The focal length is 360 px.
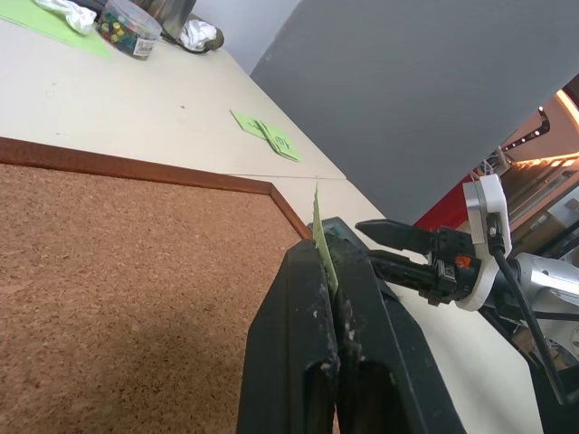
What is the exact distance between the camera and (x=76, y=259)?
15.6 centimetres

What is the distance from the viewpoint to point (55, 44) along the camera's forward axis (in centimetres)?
30.5

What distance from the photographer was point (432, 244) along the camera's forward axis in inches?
12.44

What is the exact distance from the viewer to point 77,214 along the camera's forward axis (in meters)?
0.174

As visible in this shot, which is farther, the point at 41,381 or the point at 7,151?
the point at 7,151

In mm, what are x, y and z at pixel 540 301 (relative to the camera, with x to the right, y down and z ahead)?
(205, 66, 283)

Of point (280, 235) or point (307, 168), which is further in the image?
point (307, 168)

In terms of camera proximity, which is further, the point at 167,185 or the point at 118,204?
the point at 167,185

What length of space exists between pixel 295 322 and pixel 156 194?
190mm

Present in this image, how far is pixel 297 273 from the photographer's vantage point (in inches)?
2.87

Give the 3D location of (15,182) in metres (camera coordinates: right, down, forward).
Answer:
(-0.129, -0.019, 0.164)

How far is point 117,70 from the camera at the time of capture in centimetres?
34.6

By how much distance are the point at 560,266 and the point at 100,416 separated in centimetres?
34.2

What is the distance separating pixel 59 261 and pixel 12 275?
0.018 m

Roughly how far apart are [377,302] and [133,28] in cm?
40.1

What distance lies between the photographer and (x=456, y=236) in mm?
303

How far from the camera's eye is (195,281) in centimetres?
19.4
